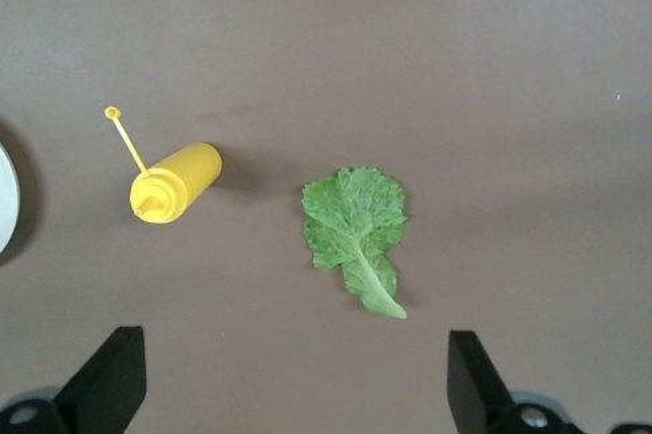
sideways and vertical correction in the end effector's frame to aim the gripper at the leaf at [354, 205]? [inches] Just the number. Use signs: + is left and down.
-1.3, +1.6
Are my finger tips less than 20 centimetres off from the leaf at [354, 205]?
no
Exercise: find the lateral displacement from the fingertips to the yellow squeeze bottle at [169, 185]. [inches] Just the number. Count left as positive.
+4.7
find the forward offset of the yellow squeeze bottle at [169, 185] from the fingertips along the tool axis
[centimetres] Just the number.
25.6
